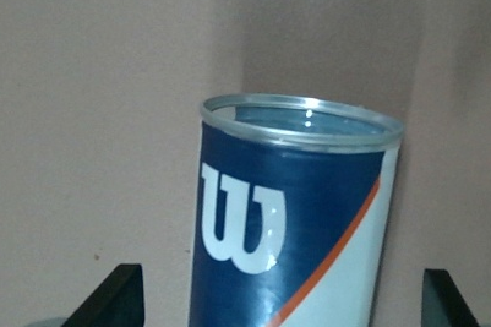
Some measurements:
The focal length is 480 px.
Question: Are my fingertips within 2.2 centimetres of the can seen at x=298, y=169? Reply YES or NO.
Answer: NO.

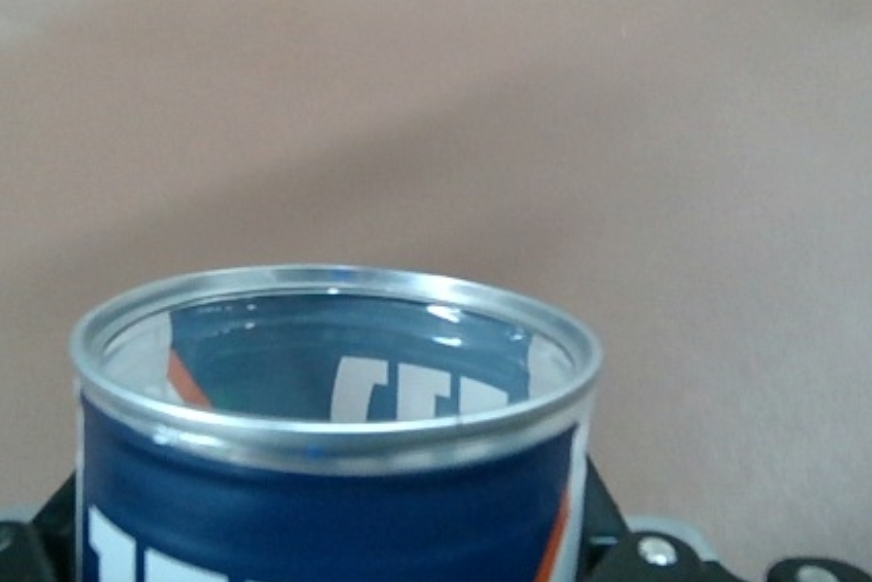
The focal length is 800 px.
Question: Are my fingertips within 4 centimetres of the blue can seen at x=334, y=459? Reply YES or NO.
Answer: NO.

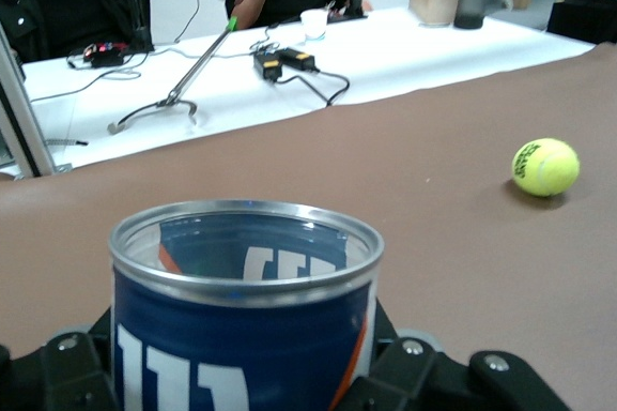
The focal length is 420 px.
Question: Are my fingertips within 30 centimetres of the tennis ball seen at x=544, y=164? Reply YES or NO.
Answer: NO.

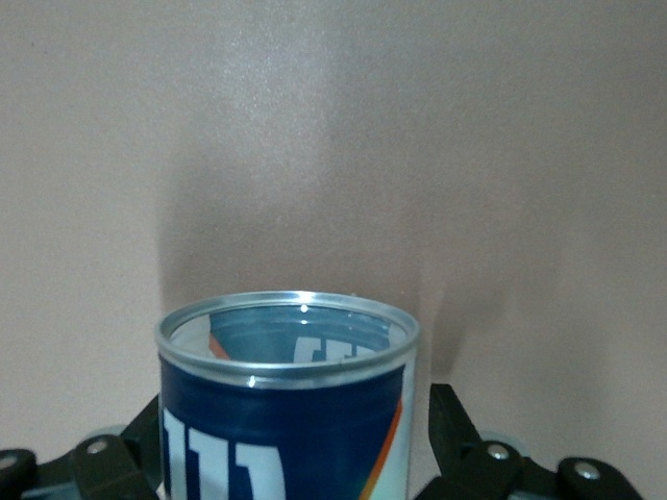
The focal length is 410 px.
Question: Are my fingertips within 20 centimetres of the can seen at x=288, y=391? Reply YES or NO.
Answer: YES.

